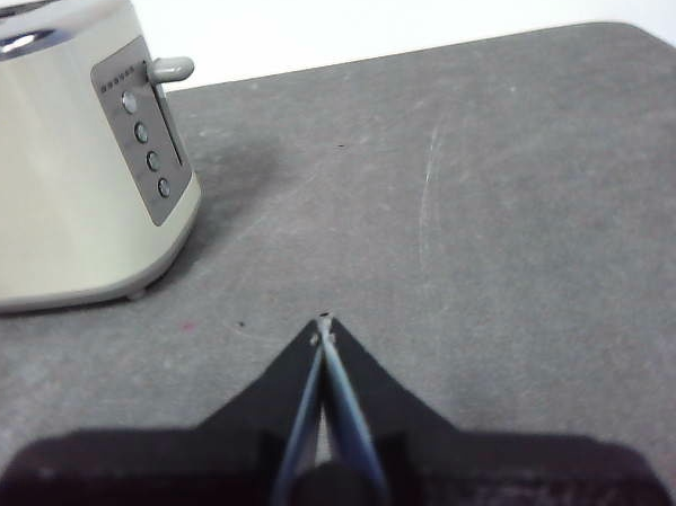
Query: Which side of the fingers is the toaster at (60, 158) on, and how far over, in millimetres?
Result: Left by 149 millimetres.
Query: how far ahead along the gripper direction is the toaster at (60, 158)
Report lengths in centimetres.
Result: 18.1 centimetres.
